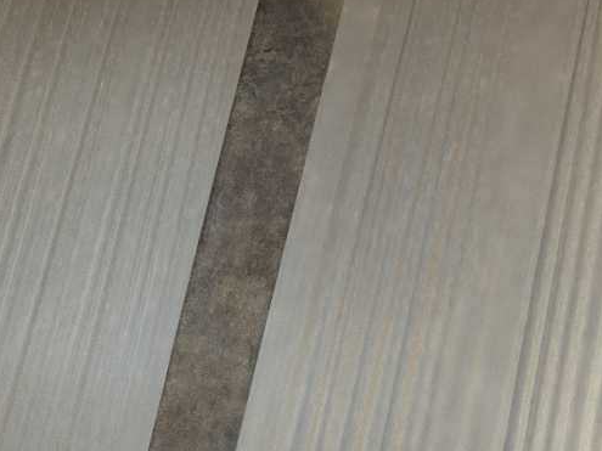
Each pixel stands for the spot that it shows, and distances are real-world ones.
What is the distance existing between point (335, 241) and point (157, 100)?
2640 millimetres

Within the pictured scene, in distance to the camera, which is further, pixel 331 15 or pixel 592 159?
pixel 331 15

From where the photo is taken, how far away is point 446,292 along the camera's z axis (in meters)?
10.7

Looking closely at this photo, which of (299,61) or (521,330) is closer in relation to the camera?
(521,330)

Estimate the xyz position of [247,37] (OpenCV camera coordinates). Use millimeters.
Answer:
(-602, -2066, 12195)

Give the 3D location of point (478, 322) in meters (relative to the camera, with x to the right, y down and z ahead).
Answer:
(1.74, 0.96, 10.54)

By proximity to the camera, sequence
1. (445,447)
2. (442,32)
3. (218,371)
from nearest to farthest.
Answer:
1. (445,447)
2. (218,371)
3. (442,32)

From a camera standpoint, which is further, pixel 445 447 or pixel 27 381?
pixel 27 381

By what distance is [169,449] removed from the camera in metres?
10.7

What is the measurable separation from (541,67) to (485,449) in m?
4.07

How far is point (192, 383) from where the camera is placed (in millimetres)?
10901

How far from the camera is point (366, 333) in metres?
10.7

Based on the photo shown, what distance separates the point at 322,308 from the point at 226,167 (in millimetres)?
1996

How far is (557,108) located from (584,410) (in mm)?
3161

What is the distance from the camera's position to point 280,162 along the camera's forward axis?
38.5 ft

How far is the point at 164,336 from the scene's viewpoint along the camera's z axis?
1099cm

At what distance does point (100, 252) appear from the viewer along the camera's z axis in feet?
37.5

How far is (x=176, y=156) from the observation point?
38.6 ft

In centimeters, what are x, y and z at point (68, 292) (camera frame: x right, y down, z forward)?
(-248, 71, 1130)

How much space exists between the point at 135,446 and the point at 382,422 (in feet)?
8.21

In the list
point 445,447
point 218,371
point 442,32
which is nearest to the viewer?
point 445,447

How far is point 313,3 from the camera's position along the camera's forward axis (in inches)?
489

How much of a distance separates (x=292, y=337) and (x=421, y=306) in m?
1.32
